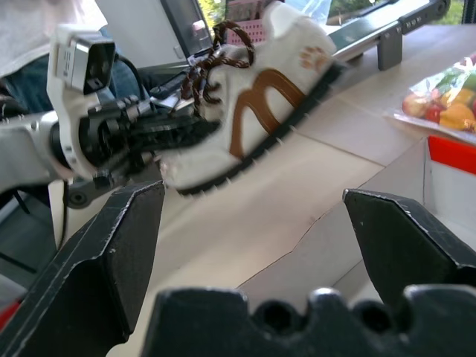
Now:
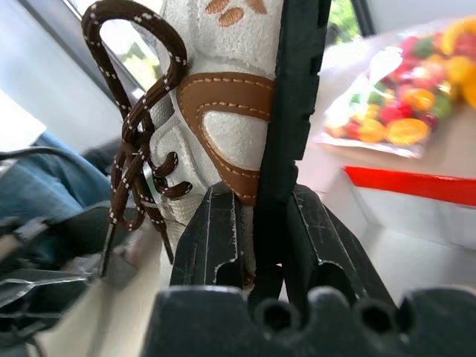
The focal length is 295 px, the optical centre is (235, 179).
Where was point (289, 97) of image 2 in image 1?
moved
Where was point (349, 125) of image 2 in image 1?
[431, 106]
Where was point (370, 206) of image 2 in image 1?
[436, 186]
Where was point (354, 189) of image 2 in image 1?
[427, 162]
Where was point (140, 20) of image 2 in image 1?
moved
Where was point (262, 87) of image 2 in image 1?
moved
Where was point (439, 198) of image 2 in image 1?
out of view
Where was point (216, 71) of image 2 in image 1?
moved
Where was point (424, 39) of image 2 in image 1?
out of view
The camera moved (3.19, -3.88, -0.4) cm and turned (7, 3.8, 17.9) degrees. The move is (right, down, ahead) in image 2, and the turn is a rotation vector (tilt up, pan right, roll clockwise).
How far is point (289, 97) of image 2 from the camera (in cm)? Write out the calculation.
In image 1: it moved, so can't triangulate
Estimated depth ~ 6.9 cm
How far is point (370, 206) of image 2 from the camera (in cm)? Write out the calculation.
In image 1: (436, 186)
Lens distortion: small
Without the rotation = (436, 186) rotated by (-7, -3.8, -17.9) degrees = (407, 164)
Parallax in y = 164 - 206 = -42 px
Pixels from centre = 164 - 179 = -15 px
Depth = (focal length * move down - pixels from centre * move ahead) / parallax = (295 * (-3.88) - (-15) * (-0.4)) / (-42) = (-1144.6 - 6) / (-42) = -1150.6 / (-42) = 27.4 cm
